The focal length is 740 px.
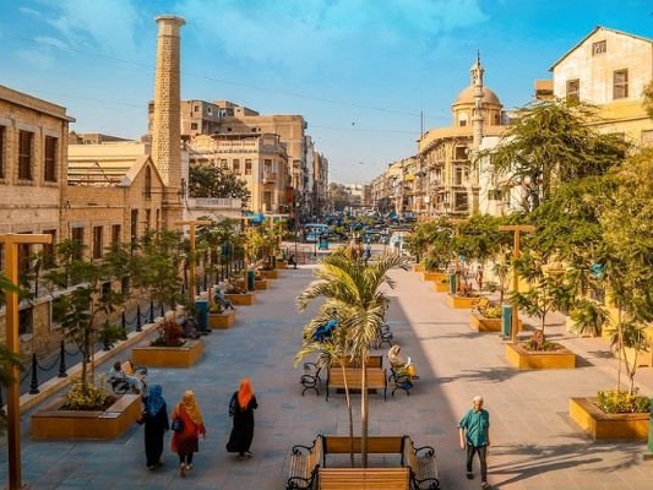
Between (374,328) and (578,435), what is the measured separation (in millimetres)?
5598

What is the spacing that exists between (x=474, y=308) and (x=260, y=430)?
1739 centimetres

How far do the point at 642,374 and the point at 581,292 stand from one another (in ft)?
9.52

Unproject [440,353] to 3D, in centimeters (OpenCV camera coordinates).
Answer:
(336, 319, 2158)

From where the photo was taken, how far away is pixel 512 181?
35.8 meters

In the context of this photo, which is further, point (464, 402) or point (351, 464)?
point (464, 402)

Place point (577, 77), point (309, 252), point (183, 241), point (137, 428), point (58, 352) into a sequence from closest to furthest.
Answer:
point (137, 428) → point (58, 352) → point (183, 241) → point (577, 77) → point (309, 252)

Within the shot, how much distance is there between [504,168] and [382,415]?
22.6m

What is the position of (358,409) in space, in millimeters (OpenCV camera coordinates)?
(670, 3431, 15399)

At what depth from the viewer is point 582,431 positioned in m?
13.6

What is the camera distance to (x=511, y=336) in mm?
23144

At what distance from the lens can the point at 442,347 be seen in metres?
22.6

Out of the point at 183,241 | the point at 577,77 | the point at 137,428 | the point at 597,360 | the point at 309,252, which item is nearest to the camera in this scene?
the point at 137,428

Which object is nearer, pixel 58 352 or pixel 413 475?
pixel 413 475

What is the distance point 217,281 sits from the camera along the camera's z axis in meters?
39.7

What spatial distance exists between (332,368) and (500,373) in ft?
15.8

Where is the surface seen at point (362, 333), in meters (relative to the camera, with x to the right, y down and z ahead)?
(0.50, 1.24, 10.36)

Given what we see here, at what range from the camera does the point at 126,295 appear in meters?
17.0

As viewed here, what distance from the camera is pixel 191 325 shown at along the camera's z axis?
2207cm

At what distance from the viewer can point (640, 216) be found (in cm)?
2073

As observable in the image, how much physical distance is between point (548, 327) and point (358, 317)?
17.9 m

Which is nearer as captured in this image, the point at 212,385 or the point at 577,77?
the point at 212,385

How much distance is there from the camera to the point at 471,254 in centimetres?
3289
